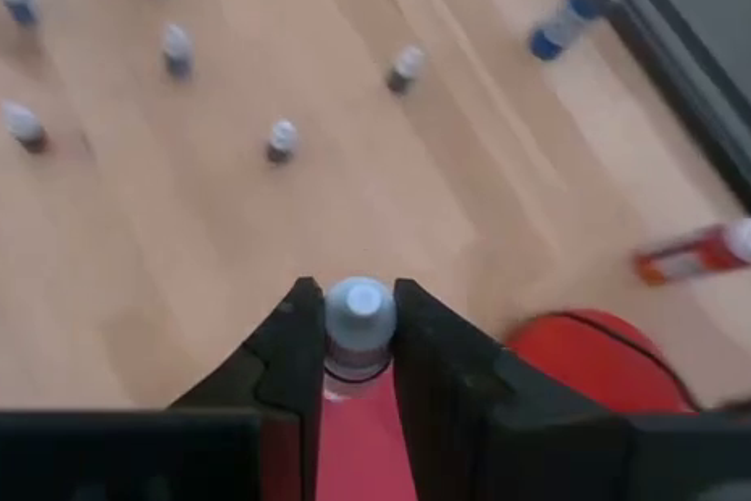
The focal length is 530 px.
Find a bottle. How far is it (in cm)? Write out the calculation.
Pixel: (734, 246)
Edge pixels: (718, 225), (728, 268)
Apparent size = √((728 − 718)² + (268 − 225)²) = 44 px
True size ≈ 3.0 cm
Depth = focal length × true size / apparent size = 530 × 3.0 / 44 = 36.1 cm
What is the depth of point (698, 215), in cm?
45.1
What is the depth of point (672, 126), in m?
0.47
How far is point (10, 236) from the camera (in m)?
0.36
